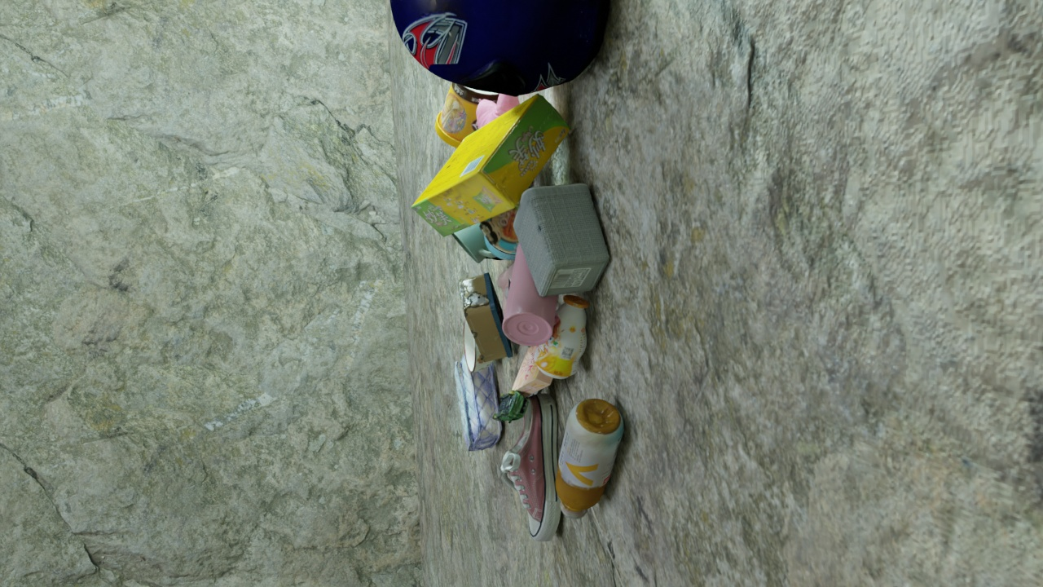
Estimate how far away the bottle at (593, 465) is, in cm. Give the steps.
Opposite edges: (601, 399), (572, 517)
Physical span parallel to the image plane ≈ 15.4 cm
Span in pixels = √((601 - 572)² + (517 - 399)²) = 122 px
Focal length ≈ 750 px
Depth = focal length × physical span / span in pixels = 750 × 15.4 / 122 = 94.7 cm
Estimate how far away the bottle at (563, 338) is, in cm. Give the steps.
Opposite edges: (584, 299), (547, 376)
Physical span parallel to the image plane ≈ 11.4 cm
Span in pixels = √((584 - 547)² + (376 - 299)²) = 85 px
Depth = focal length × physical span / span in pixels = 750 × 11.4 / 85 = 100.6 cm
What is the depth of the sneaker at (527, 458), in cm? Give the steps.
Opposite edges: (531, 396), (536, 541)
Physical span parallel to the image plane ≈ 22.9 cm
Span in pixels = √((536 - 531)² + (541 - 396)²) = 145 px
Depth = focal length × physical span / span in pixels = 750 × 22.9 / 145 = 118.4 cm
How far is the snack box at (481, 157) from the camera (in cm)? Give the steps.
Opposite edges: (547, 100), (441, 235)
Physical span parallel to the image plane ≈ 23.9 cm
Span in pixels = √((547 - 441)² + (235 - 100)²) = 172 px
Depth = focal length × physical span / span in pixels = 750 × 23.9 / 172 = 104.2 cm
